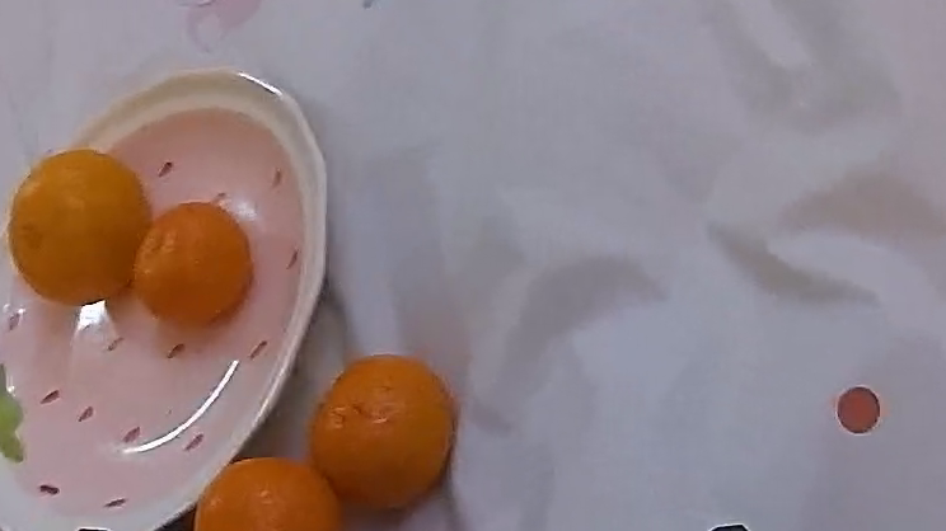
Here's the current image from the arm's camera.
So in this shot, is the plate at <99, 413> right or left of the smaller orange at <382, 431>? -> Left
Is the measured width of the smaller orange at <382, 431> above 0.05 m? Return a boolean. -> False
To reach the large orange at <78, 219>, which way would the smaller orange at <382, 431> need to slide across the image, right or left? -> Left
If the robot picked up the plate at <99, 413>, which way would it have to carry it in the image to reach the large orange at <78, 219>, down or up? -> Up
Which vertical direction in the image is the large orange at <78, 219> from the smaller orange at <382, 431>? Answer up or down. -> Up
